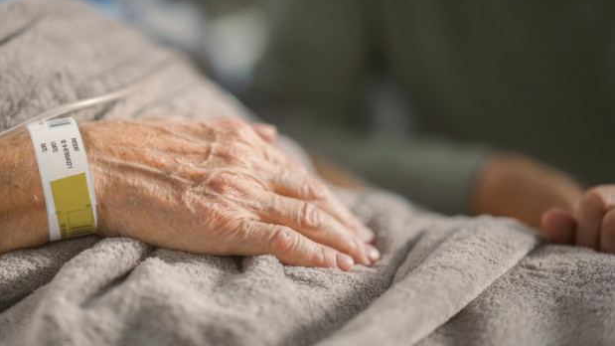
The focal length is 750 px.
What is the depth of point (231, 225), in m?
0.40
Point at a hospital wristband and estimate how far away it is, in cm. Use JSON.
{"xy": [65, 178], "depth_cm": 39.5}
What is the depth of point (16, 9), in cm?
49.6
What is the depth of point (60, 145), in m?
0.40
